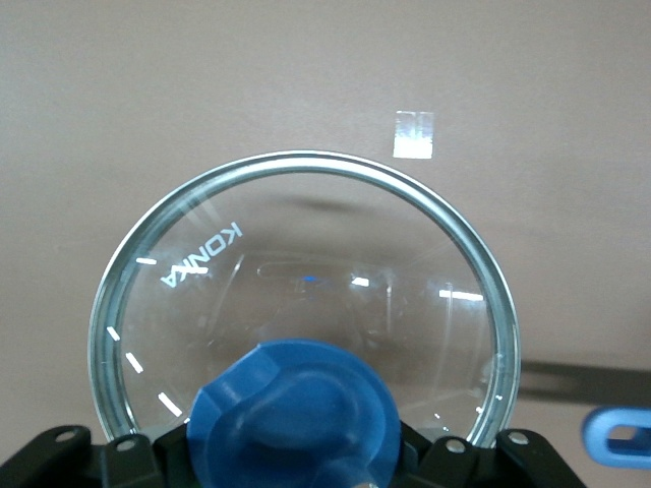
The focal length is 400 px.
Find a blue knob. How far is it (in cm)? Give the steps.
Pixel: (299, 416)
Opposite edges: (191, 413), (397, 413)
Apparent span = 397 − 191 = 206 px
Physical span ≈ 5.8 cm
Depth = focal length × physical span / apparent span = 400 × 5.8 / 206 = 11.3 cm
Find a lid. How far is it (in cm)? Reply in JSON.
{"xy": [321, 246], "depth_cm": 26.0}
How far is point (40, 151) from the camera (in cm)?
25.9
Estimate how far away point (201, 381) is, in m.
0.257
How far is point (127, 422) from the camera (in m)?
0.165
